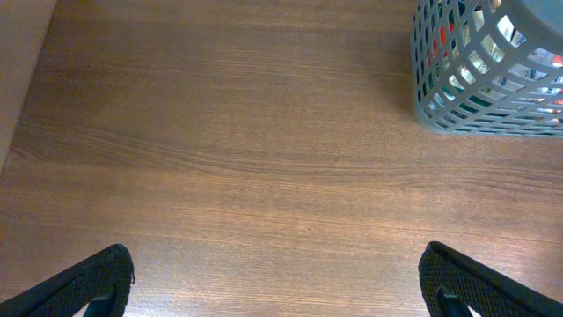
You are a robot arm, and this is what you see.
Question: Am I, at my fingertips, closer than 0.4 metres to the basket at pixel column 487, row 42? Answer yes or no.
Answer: yes

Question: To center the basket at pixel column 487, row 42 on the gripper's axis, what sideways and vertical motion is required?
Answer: right: 0.179 metres, up: 0.055 metres

